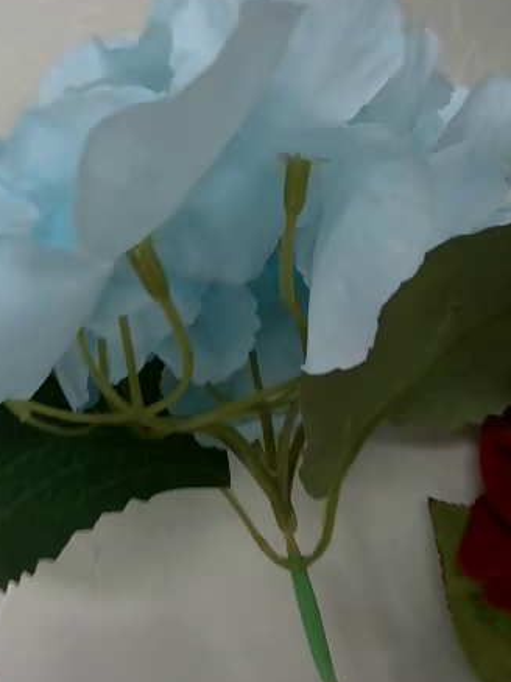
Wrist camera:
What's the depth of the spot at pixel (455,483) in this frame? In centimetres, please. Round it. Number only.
18
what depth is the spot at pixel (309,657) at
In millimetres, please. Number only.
177
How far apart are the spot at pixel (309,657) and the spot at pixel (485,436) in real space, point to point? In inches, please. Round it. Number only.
3
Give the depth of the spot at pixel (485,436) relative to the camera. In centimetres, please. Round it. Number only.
16
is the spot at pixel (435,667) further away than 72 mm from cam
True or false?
True.
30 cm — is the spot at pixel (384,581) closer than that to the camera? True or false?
True.
